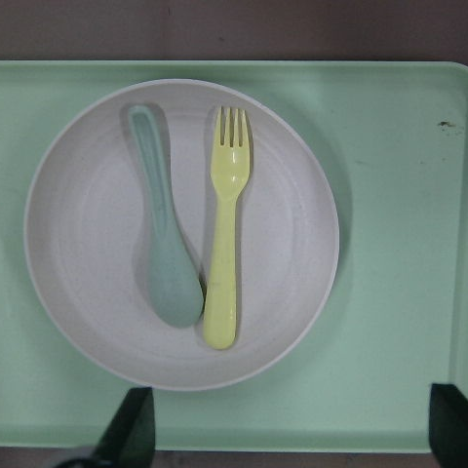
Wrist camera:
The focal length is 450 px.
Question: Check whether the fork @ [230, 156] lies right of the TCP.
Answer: No

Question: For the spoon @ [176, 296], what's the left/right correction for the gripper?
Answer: Left by 2.6 in

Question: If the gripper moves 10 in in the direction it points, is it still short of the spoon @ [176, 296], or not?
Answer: No

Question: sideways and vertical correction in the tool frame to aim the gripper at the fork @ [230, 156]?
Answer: Left by 1.1 in, then up by 3.7 in

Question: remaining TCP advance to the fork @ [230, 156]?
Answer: About 5.4 in

